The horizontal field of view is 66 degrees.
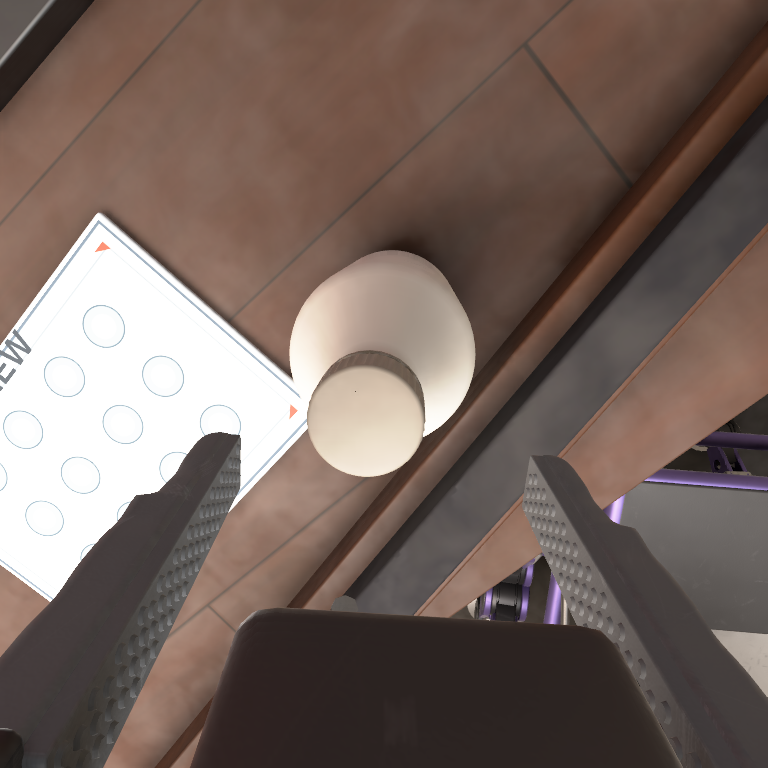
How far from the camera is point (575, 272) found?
0.284 m

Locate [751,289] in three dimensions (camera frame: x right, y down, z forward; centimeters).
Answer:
(19.2, -4.9, 30.6)

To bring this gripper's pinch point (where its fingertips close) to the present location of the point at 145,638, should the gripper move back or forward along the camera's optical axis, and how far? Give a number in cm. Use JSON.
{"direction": "back", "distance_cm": 7.1}

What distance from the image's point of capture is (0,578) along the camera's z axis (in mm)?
377

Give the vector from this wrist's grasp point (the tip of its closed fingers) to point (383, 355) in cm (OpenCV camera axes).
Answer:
(0.0, -3.2, -0.9)

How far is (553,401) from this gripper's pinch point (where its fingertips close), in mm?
131

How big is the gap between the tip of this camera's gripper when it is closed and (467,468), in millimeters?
124

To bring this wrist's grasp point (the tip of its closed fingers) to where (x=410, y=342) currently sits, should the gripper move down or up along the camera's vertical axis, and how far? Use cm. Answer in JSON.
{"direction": "up", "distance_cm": 3.8}

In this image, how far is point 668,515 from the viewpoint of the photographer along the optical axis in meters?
0.604

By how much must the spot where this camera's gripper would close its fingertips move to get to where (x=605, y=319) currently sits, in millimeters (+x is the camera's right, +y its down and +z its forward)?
(98, -53, 93)

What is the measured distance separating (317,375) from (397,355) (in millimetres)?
31

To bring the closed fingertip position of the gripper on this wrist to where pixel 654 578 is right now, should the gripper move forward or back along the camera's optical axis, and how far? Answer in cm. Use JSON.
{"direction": "back", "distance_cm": 5.6}

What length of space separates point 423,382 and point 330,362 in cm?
2.9

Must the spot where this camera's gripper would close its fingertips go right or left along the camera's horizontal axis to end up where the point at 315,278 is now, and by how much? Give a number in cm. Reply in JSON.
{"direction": "left", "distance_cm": 3.7}

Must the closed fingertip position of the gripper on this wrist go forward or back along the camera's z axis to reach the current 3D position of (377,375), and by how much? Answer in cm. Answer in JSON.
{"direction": "back", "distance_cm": 2.4}

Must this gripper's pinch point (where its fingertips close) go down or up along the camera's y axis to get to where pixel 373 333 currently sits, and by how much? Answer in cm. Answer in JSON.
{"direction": "up", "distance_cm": 4.0}

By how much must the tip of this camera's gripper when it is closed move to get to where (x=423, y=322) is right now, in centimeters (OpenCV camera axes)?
(1.3, -4.5, 2.3)

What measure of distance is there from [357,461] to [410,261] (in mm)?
113

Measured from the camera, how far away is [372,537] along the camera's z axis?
1.049ft

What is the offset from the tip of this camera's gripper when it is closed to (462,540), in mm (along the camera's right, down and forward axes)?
(39, 53, 125)
